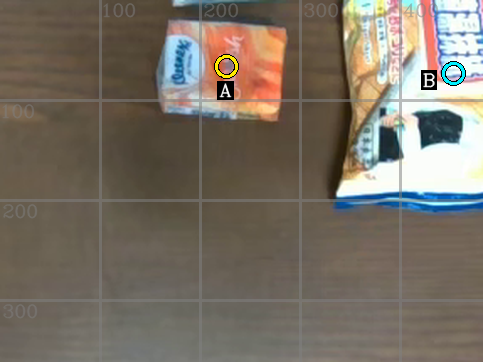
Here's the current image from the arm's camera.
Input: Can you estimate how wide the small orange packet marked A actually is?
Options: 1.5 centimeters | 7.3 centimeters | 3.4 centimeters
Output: 7.3 centimeters
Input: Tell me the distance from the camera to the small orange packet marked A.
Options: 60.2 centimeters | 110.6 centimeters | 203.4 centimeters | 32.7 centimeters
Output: 32.7 centimeters
